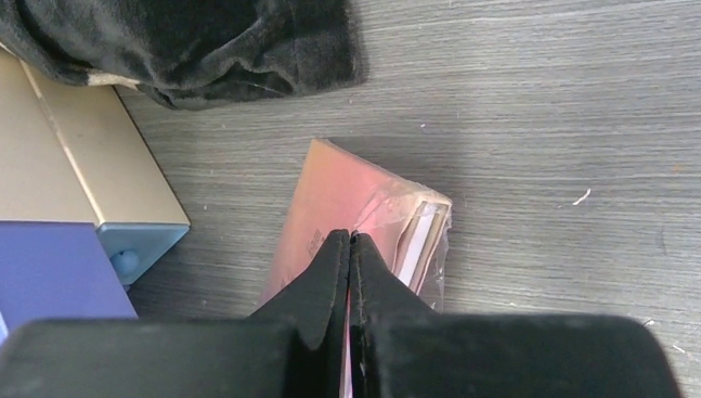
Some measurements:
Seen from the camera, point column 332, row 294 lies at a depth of 4 in.
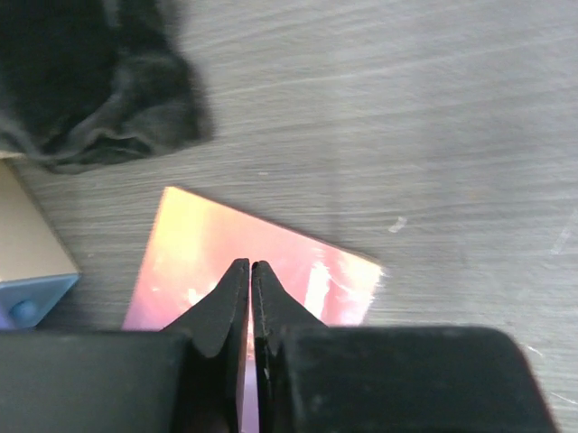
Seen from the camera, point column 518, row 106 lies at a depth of 10 in.
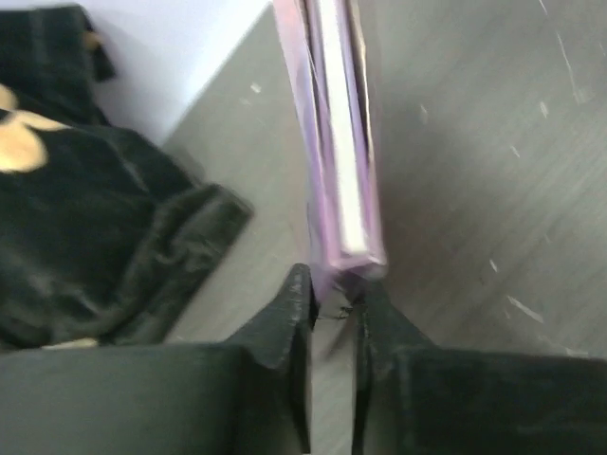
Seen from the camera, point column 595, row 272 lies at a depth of 6 in.
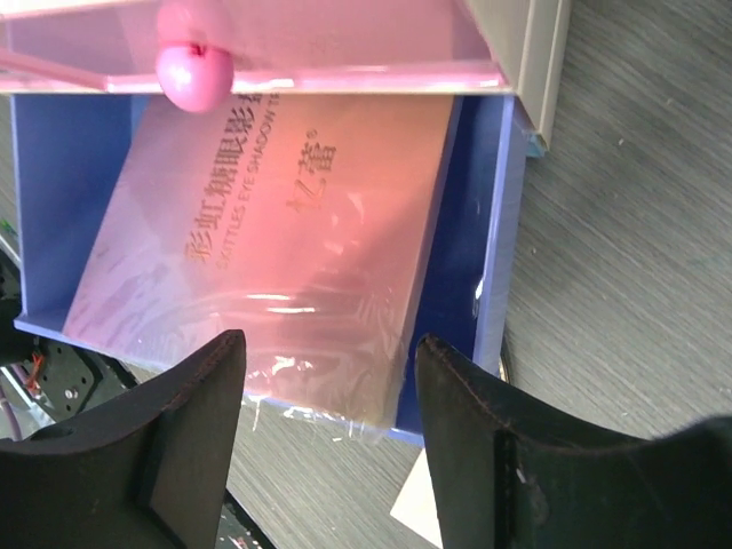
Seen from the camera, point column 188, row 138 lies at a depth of 8 in.
